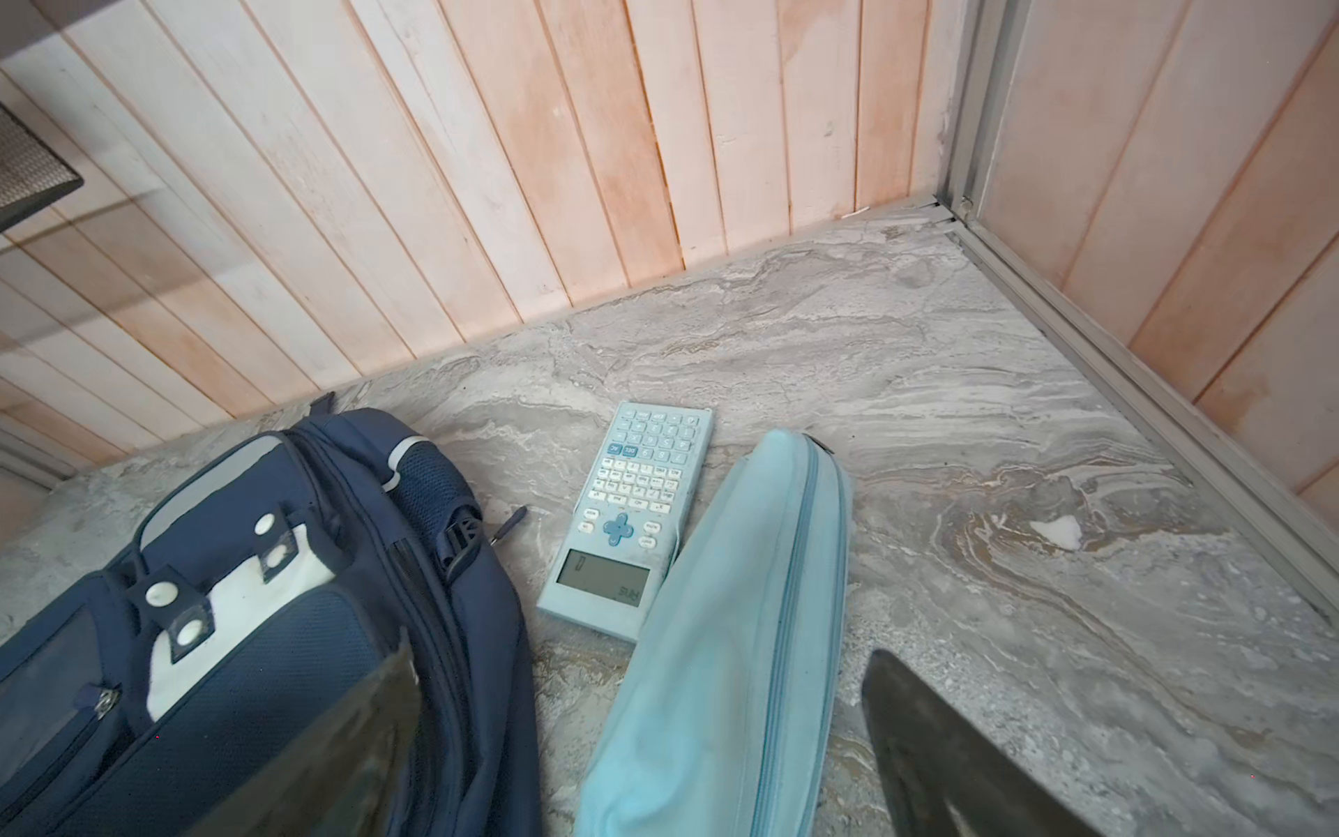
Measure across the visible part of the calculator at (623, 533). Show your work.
True size ≈ 15.8 cm
Edges: (587, 626), (674, 407)
Size in pixels = √((674 - 587)² + (626 - 407)²) = 236 px
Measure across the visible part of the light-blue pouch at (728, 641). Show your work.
True size ≈ 9.5 cm
Edges: (645, 626), (837, 662)
Size in pixels = √((837 - 645)² + (662 - 626)²) = 195 px
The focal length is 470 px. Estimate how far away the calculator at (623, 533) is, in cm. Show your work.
Distance from the camera = focal length × true size / size in pixels = 470 × 15.8 / 236 = 31.5 cm
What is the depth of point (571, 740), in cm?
26.2
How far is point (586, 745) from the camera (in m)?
0.259
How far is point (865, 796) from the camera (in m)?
0.215
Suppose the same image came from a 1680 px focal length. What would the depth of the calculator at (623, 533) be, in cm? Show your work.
Distance from the camera = focal length × true size / size in pixels = 1680 × 15.8 / 236 = 112.5 cm
